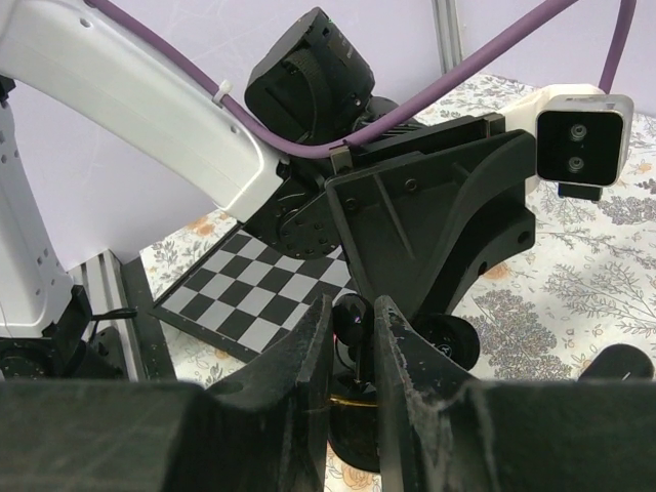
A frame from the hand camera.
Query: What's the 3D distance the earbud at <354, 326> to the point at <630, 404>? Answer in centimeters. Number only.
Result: 10.5
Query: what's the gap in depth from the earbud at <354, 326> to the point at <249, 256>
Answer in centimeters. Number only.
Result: 45.5
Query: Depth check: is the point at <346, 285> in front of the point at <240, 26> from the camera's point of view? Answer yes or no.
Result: Yes.
